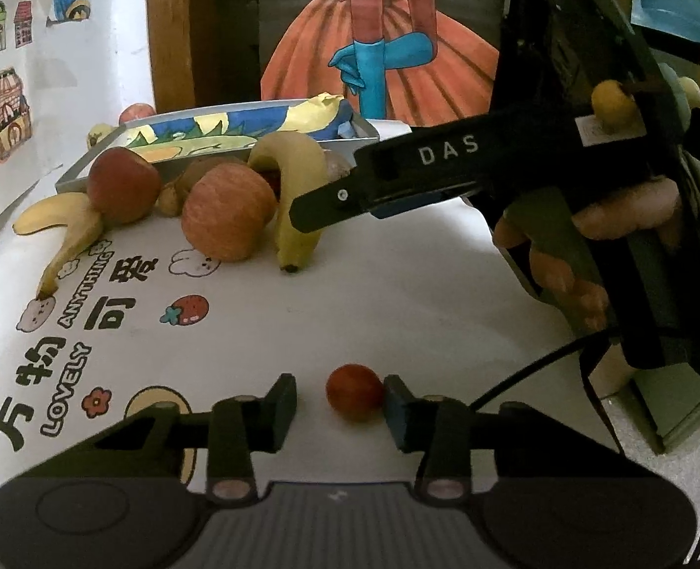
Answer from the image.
Input: Distance of the spot at (409,318) relative to the spot at (284,134) in centimeters? Digits only.
Output: 17.4
Input: Depth reading at the spot at (60,344) in centimeters? Digits only.
Output: 17.4
Input: Which is the more distant of the spot at (409,318) and the spot at (284,134)?
Output: spot at (284,134)
